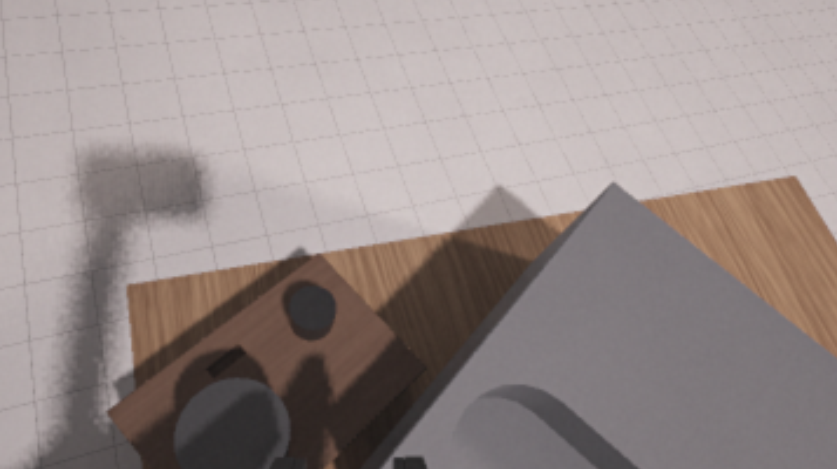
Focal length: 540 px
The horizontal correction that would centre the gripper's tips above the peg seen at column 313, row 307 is 5.5 cm.
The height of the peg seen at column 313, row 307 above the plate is 1.3 cm.
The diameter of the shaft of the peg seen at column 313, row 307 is 1.6 cm.
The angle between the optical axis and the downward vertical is 30°.
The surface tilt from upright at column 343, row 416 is 90°.
